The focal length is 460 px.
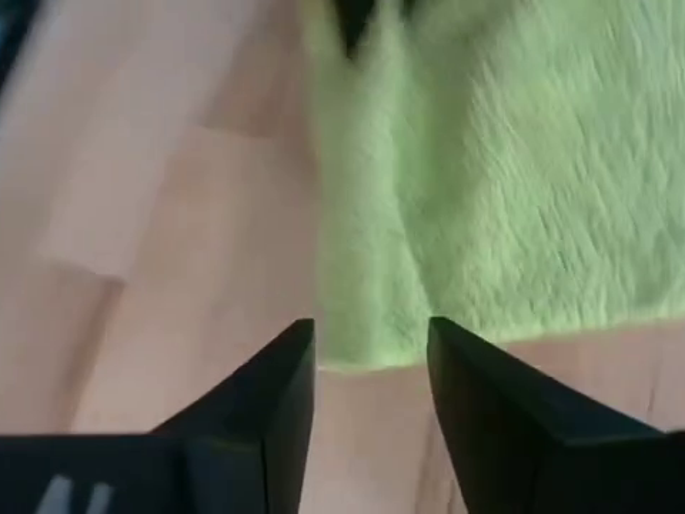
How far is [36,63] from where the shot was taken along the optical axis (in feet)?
0.672

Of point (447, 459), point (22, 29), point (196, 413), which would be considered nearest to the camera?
point (196, 413)

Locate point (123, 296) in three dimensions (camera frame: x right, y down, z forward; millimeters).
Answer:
(-84, 15, 173)

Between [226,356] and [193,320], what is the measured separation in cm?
1.8

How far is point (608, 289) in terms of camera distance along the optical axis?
0.508ft

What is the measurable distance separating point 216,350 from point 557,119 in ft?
0.480

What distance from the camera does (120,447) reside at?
0.034 meters

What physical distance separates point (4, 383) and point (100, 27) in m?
0.158

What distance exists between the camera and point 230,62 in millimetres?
193

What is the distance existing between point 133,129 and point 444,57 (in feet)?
0.420

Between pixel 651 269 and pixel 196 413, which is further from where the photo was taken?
pixel 651 269

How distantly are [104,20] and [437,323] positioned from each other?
20.6 centimetres

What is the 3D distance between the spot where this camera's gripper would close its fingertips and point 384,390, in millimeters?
53

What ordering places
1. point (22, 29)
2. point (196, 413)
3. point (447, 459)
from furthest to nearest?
point (22, 29) > point (447, 459) > point (196, 413)

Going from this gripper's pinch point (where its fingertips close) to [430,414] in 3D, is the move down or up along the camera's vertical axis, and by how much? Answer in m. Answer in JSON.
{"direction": "down", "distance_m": 0.033}

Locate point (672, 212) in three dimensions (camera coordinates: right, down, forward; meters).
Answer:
(0.110, -0.015, 0.157)

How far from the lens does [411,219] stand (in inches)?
6.47

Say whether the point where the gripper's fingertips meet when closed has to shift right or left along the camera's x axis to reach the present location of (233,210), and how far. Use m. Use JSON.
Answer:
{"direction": "left", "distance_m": 0.048}

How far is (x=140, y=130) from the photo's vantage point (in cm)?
19.0

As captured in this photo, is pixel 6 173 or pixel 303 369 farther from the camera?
pixel 6 173

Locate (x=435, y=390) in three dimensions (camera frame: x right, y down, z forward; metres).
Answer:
(0.019, 0.028, 0.096)

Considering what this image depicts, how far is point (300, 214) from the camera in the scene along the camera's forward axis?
17.3 centimetres

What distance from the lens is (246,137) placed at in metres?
0.184

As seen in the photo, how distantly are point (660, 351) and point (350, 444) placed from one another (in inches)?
4.09

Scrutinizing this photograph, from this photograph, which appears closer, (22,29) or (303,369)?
(303,369)

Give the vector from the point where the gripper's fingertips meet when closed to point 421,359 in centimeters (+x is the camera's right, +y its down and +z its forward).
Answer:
(2.0, 1.4, 4.3)

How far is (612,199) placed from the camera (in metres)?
0.160
